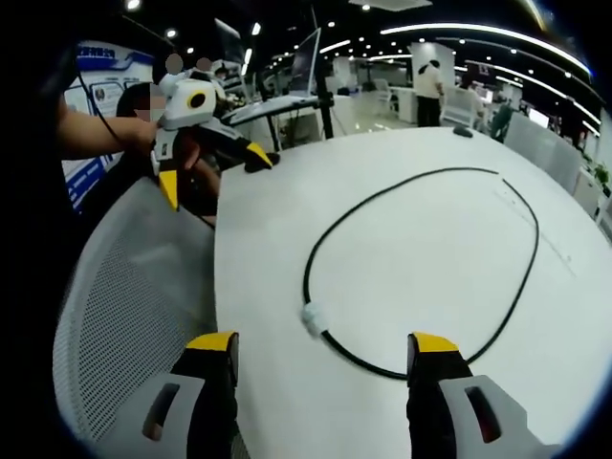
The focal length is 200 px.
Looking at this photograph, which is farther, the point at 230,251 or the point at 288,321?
the point at 230,251

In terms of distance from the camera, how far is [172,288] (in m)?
0.220

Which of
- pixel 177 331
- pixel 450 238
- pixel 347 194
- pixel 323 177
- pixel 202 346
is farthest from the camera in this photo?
pixel 323 177

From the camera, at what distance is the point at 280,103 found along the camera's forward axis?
538 mm

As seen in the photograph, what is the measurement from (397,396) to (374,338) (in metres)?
0.065

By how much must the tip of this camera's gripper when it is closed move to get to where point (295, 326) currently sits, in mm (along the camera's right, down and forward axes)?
(-25, 31, 72)

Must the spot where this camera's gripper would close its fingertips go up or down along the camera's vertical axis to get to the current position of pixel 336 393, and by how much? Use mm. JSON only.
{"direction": "down", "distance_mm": 78}

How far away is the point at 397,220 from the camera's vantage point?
0.293m

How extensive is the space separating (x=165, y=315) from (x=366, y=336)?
0.237 meters

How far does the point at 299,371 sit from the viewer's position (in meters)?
0.162

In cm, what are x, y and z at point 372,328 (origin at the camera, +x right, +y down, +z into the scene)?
(5.8, 9.1, 18.4)

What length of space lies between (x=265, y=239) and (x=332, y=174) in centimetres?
21.7

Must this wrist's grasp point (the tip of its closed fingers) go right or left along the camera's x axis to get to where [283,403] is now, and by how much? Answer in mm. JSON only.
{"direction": "left", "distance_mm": 33}

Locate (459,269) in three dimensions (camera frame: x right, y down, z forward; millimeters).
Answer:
(188, 40, 213)

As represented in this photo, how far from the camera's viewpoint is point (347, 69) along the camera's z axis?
407.9 cm

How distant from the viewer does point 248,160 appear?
272mm

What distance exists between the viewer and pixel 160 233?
24.3 centimetres

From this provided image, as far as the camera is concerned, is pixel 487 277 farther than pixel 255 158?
No

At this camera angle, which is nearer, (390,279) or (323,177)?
(390,279)

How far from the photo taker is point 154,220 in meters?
0.241

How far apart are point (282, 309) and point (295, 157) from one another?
17.08 inches

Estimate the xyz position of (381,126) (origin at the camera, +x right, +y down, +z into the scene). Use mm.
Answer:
(1256, -2121, 3289)

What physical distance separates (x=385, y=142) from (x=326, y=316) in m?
0.548

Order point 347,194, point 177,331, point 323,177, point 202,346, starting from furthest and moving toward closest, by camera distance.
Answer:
point 323,177 > point 347,194 > point 177,331 > point 202,346

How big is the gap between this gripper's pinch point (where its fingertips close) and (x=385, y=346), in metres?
0.089

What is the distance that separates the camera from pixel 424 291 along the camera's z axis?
0.667ft

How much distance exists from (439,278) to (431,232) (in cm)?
8.3
